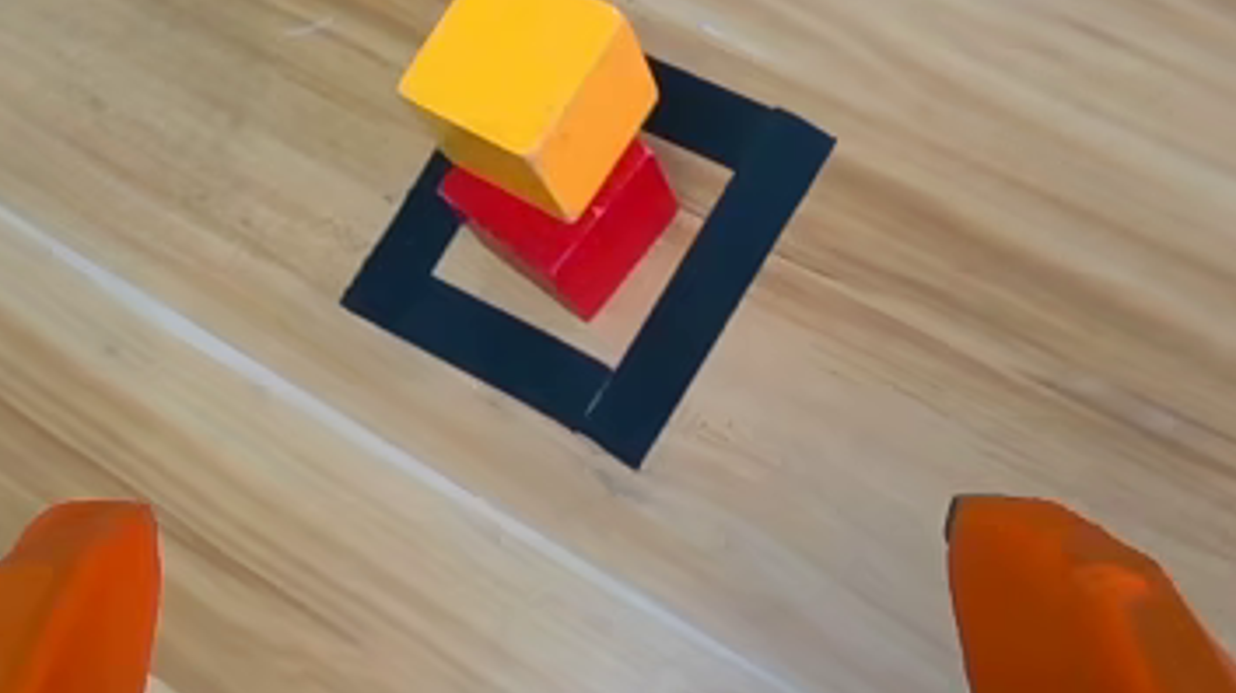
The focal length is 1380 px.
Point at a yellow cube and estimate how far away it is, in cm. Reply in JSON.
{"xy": [537, 89], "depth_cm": 29.8}
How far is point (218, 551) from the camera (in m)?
0.393
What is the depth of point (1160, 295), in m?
0.330
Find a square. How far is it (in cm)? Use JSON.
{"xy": [621, 404], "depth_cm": 36.6}
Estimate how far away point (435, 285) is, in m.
0.388
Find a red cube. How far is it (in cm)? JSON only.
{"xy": [582, 257], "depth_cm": 34.3}
